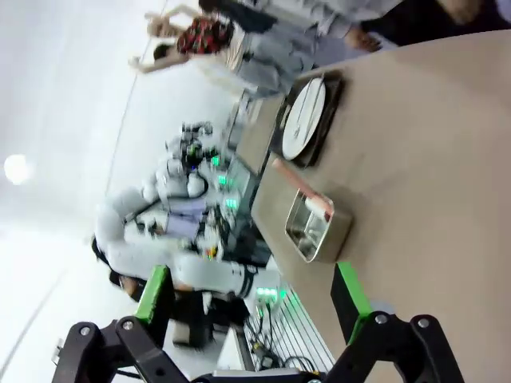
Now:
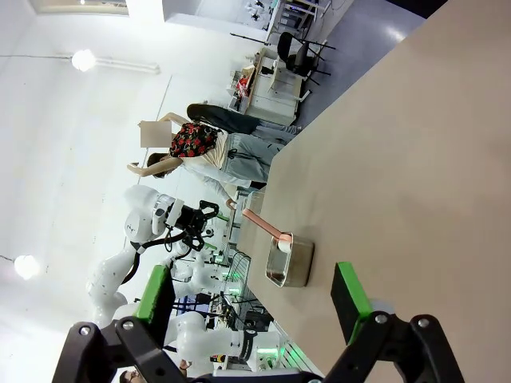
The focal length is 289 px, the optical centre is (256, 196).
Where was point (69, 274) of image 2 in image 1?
[61, 172]
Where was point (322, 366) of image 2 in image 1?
hidden
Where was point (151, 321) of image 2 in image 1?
on the gripper
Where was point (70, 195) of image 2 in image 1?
[65, 91]
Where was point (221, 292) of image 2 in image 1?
[217, 205]
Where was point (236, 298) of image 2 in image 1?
[232, 212]
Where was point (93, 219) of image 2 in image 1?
[87, 115]
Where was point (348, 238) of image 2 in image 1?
[405, 237]
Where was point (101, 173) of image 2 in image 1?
[99, 66]
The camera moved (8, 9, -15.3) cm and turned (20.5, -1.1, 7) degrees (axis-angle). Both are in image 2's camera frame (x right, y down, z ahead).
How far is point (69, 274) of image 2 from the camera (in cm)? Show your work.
Same point in image 1: (61, 172)
Lens distortion: too large to triangulate
Depth by eye ≈ 368.4 cm
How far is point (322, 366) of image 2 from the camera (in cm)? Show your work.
Same point in image 1: hidden, so can't triangulate
Depth by eye ≈ 44.5 cm
